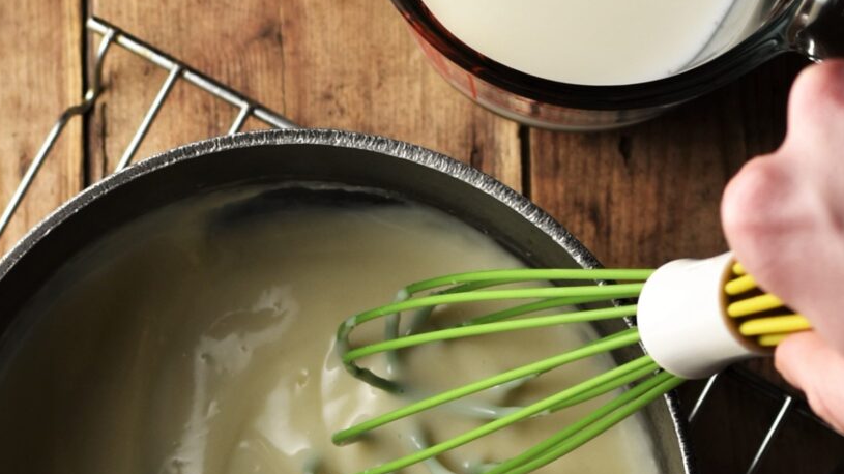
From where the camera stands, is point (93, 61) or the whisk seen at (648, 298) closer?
the whisk seen at (648, 298)
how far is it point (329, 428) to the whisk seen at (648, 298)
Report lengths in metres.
0.127 metres
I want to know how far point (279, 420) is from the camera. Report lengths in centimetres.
49.0 centimetres
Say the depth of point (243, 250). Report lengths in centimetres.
50.0 centimetres
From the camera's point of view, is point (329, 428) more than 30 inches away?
no
